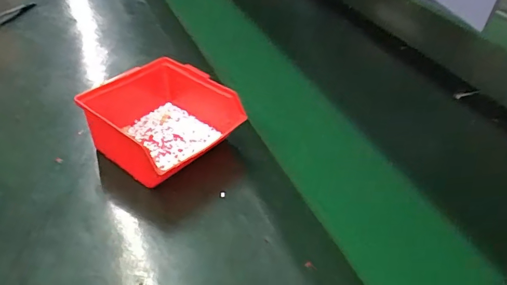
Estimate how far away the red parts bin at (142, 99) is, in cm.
45.3
